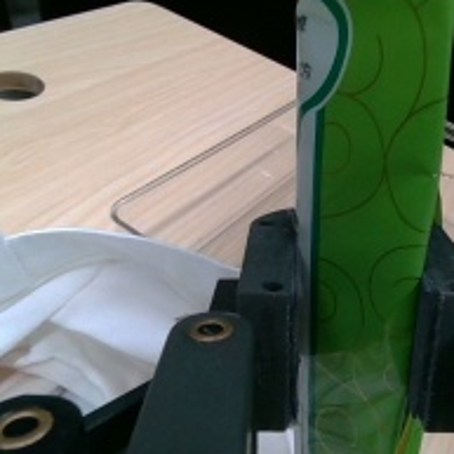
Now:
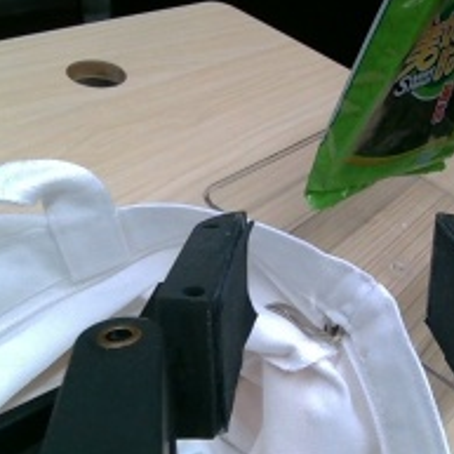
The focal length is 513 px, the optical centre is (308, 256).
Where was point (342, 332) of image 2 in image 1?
hidden
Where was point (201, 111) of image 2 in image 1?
[125, 118]
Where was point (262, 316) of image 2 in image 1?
hidden
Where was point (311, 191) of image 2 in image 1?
moved
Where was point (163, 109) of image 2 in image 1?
[85, 118]
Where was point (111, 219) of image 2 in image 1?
[2, 249]
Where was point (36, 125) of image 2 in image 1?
out of view
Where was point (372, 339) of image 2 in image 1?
hidden
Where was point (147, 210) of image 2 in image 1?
[38, 237]
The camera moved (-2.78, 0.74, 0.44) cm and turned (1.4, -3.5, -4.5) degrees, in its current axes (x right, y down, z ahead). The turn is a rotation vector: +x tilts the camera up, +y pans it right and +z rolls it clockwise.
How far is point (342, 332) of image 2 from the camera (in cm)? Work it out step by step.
Match in image 1: hidden, so can't triangulate
Depth ≈ 21.0 cm
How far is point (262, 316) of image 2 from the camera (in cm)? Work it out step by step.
Match in image 1: hidden, so can't triangulate
Depth ≈ 21.1 cm
